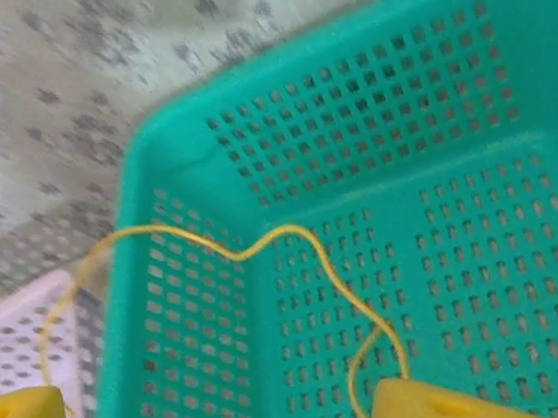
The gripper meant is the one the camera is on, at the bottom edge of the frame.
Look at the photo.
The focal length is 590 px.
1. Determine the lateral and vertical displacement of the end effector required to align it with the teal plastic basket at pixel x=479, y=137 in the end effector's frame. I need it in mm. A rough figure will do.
Move the gripper 156 mm right and 46 mm down.
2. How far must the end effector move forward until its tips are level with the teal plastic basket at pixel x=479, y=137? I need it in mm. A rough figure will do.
253 mm.
